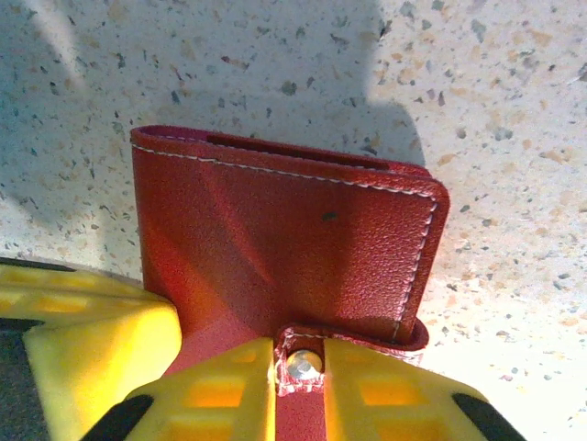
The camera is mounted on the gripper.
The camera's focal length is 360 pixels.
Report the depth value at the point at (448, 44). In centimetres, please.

7.6 centimeters

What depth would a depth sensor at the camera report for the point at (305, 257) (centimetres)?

8.3 centimeters

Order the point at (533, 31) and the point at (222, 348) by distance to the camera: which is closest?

The point at (533, 31)

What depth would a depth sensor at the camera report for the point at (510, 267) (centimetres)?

9.1 centimeters

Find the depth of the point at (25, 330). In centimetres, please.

6.7 centimeters

